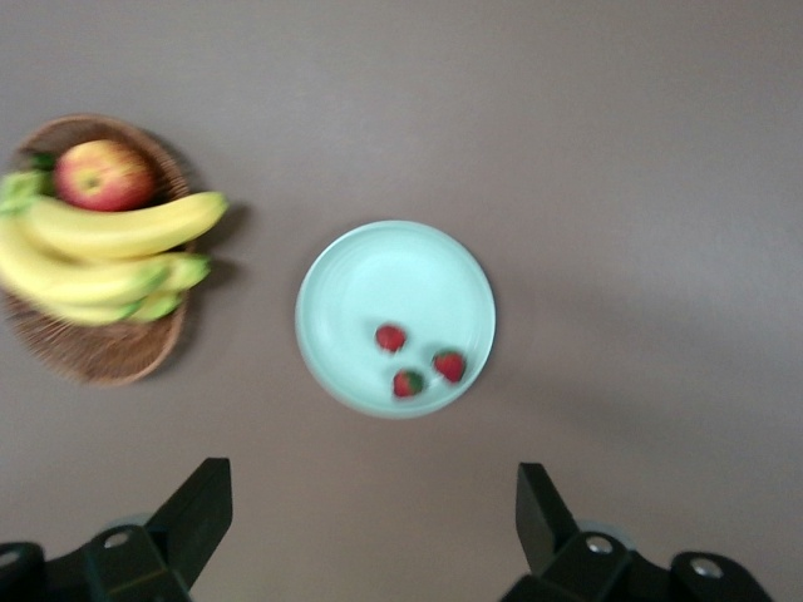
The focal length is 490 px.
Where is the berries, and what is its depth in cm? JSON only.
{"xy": [390, 339], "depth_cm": 50.5}
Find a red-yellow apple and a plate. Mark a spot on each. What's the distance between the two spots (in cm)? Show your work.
Red-yellow apple: at (103, 172), depth ≈ 44.4 cm
Plate: at (378, 270), depth ≈ 50.3 cm
Offset across the image ≈ 26.5 cm
Depth offset = 50.3 - 44.4 = 5.9 cm
Distance = sqrt(offset across the image^2 + depth offset^2) = sqrt(26.5^2 + 5.9^2) = 27.1 cm
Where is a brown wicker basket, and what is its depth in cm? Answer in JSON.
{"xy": [101, 358], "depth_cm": 54.1}
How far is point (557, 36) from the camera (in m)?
0.446
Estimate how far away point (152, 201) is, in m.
0.491
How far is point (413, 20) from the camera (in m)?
0.456
